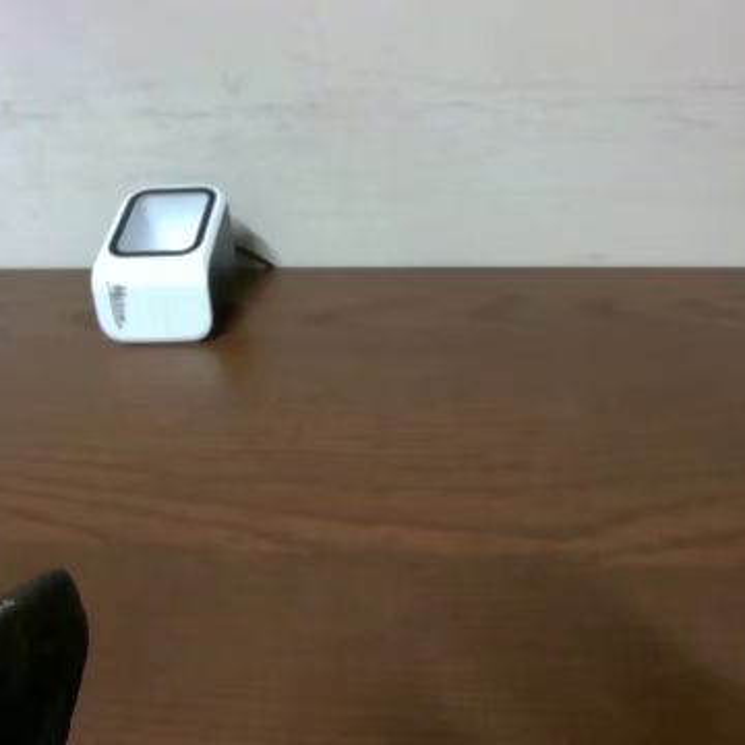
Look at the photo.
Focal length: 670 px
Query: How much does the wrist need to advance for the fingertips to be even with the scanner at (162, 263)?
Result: 0.395 m along the approach axis.
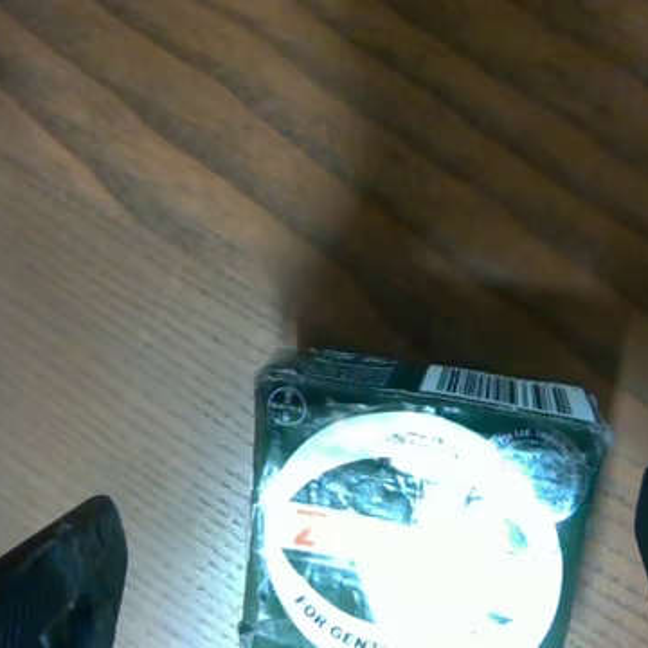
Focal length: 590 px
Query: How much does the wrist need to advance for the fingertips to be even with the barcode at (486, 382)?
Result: 0.025 m along the approach axis.
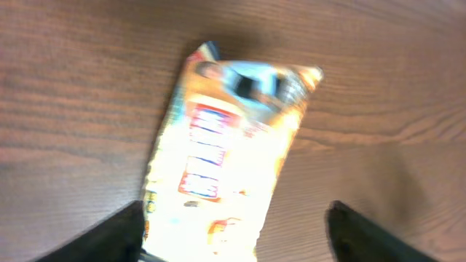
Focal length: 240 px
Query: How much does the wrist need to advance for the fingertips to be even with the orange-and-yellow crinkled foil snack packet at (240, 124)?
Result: 0.097 m along the approach axis.
